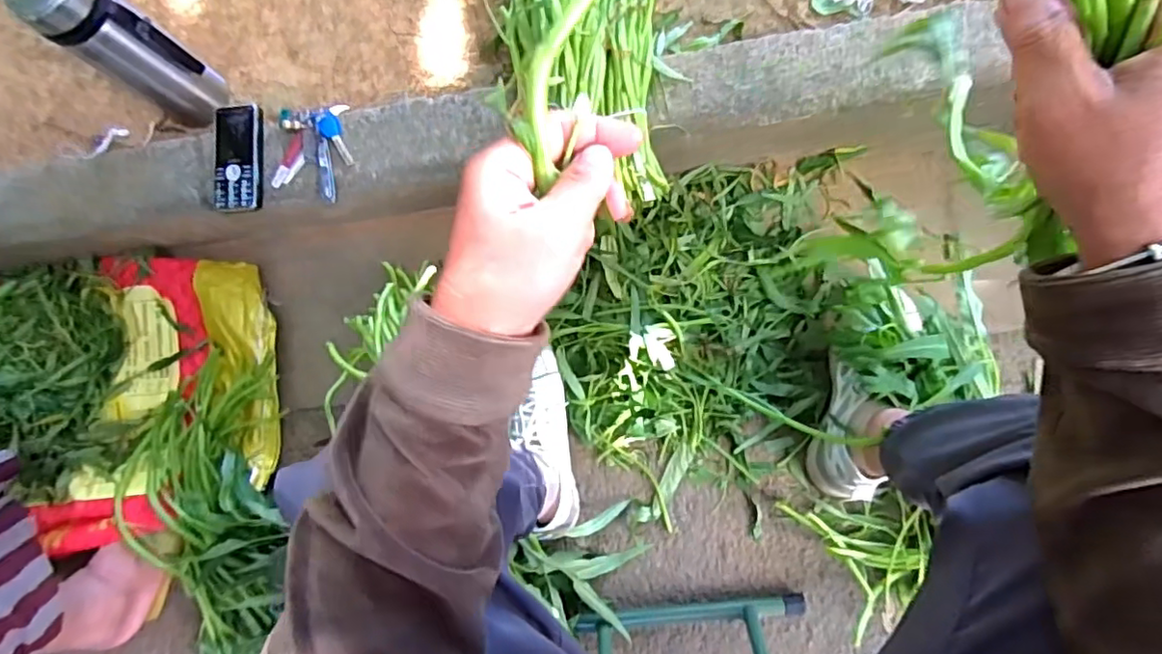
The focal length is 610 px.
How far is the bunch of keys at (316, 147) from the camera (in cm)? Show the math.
Edge pixels: (329, 105), (330, 204)
Actual size: about 11.4 cm
Size in pixels = sqrt((330 - 329)^2 + (204 - 105)^2) = 99 px
Distance = focal length * actual size / size in pixels = 610 * 11.4 / 99 = 70.2 cm
